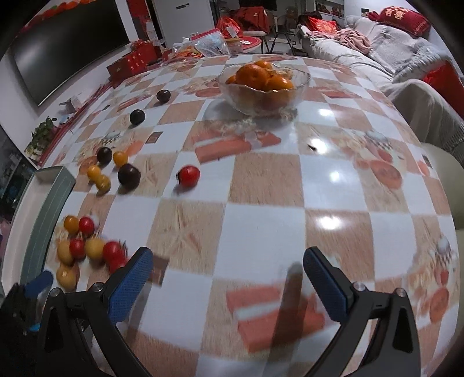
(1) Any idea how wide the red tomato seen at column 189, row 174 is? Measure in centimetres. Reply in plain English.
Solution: Just about 2.0 cm.
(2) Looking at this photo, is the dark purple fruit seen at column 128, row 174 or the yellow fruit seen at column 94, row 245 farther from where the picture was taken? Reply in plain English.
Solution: The dark purple fruit is deeper.
